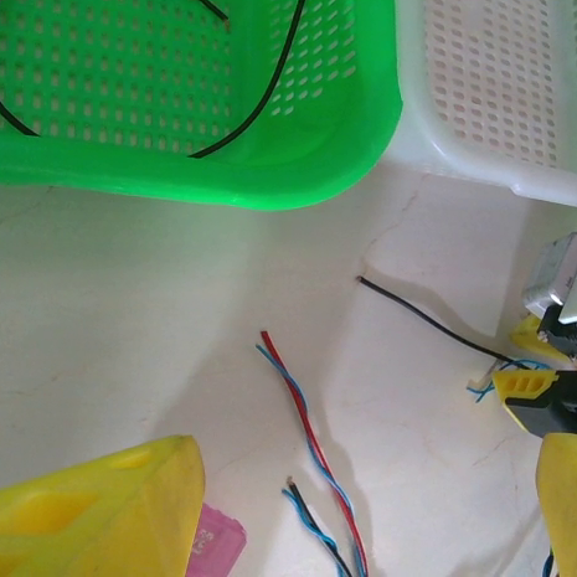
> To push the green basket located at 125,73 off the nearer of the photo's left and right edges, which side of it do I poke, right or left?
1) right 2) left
1)
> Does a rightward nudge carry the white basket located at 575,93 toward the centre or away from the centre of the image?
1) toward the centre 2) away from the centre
2)
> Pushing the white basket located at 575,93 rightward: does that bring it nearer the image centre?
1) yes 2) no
2)
